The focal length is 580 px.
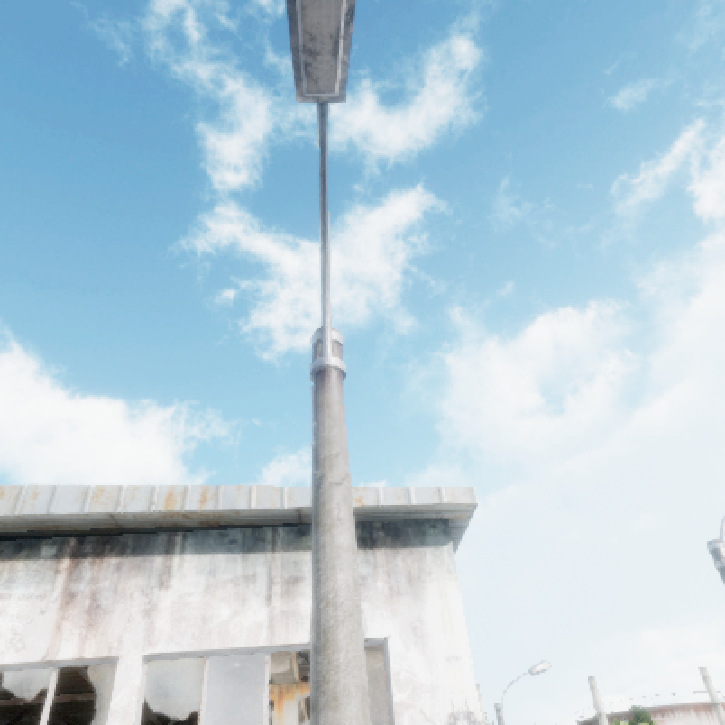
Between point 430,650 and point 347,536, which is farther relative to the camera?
point 430,650

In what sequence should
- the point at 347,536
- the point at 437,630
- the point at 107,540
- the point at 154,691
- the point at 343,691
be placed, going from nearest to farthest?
the point at 343,691 → the point at 347,536 → the point at 437,630 → the point at 107,540 → the point at 154,691

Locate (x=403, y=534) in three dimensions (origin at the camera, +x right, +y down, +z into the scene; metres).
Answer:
(0.73, 3.07, 10.33)

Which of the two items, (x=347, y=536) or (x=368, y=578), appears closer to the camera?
(x=347, y=536)

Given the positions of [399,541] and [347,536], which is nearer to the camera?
[347,536]

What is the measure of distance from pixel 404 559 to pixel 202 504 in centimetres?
356

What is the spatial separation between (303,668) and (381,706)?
3.02 meters

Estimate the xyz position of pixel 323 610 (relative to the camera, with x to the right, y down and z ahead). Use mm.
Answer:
(-224, 1460, 3449)

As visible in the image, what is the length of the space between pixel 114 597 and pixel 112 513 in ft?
4.32

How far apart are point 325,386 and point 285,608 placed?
252 inches

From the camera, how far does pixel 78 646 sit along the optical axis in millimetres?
9050

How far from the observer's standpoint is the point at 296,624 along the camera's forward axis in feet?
30.7

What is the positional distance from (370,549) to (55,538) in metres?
5.39

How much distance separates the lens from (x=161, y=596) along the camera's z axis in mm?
9546

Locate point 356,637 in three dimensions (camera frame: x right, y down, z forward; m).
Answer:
(-0.03, 1.59, 3.38)

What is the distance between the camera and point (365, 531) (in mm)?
10337

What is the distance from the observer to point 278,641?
921cm

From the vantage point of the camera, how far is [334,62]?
3.96 metres

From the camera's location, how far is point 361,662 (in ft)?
10.9

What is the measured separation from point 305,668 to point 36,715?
39.5 ft

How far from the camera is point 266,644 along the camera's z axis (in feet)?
30.1

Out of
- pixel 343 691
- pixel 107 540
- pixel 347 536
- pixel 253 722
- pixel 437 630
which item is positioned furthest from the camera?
pixel 253 722

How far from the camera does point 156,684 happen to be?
69.0 ft
